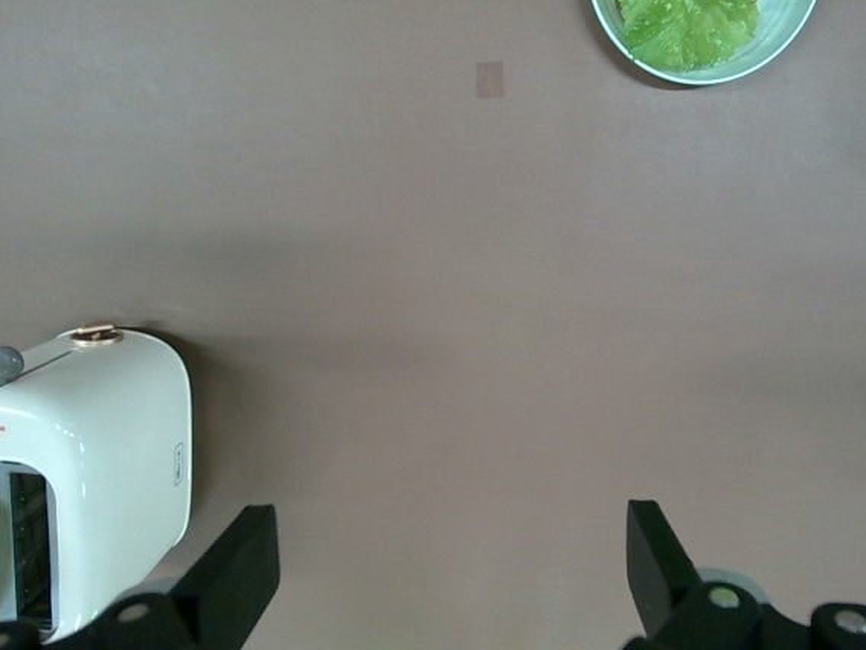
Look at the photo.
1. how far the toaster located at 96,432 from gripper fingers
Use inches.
15.6
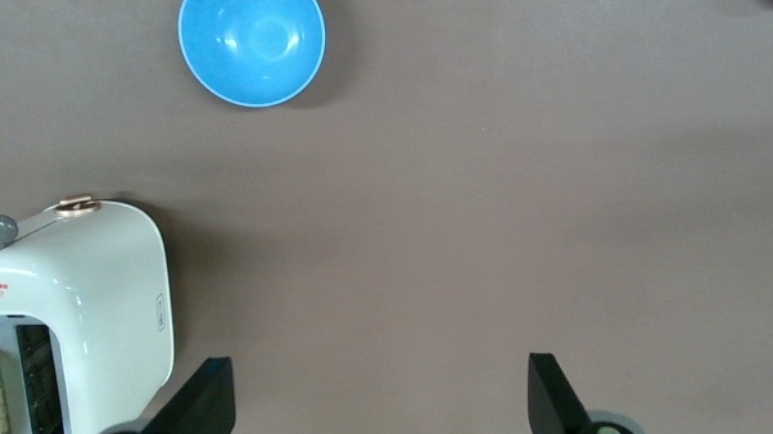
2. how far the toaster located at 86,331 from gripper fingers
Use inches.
14.5
